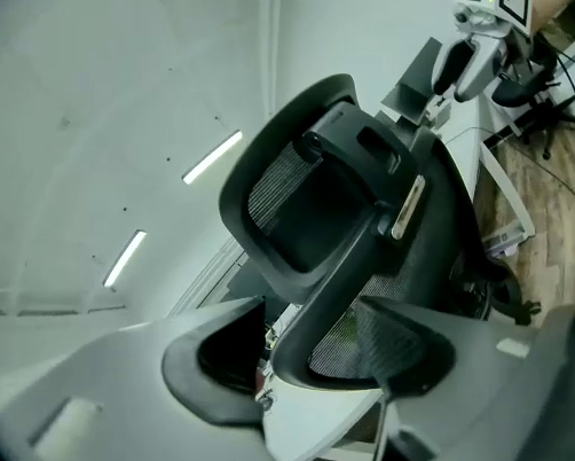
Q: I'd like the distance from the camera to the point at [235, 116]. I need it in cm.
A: Estimated at 252.3 cm.
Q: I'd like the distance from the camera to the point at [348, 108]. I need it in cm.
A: Estimated at 13.9 cm.
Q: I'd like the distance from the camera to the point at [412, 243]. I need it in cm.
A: Estimated at 21.2 cm.
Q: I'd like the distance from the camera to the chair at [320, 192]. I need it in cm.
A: Estimated at 19.3 cm.
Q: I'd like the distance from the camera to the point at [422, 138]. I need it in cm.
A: Estimated at 21.3 cm.
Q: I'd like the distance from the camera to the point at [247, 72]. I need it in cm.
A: Estimated at 203.4 cm.
